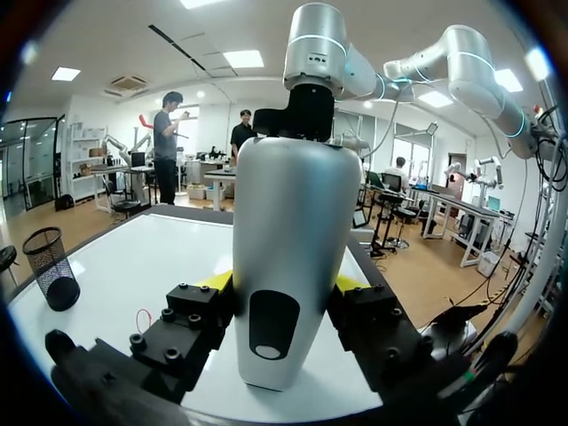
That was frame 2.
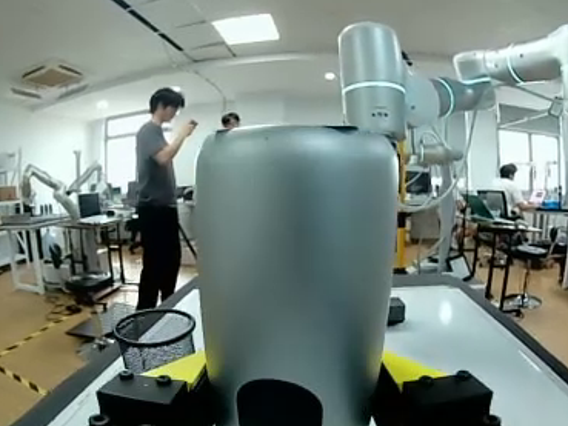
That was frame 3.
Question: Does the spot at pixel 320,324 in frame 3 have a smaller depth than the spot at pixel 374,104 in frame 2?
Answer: yes

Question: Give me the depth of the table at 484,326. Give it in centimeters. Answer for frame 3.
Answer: 44

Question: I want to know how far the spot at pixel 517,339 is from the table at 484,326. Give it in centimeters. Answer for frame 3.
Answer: 7

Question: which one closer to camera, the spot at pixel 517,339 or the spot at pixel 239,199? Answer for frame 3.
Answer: spot at pixel 239,199

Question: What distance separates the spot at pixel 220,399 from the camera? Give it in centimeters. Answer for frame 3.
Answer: 8

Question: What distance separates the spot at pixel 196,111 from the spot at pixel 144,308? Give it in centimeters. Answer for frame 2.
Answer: 590

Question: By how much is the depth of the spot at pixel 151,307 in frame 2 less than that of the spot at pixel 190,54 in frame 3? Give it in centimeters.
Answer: 343

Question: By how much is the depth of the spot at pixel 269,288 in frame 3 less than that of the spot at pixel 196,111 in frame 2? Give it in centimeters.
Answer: 457

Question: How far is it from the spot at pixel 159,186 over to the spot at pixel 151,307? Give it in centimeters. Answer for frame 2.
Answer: 215

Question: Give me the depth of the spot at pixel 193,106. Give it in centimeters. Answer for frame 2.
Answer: 459

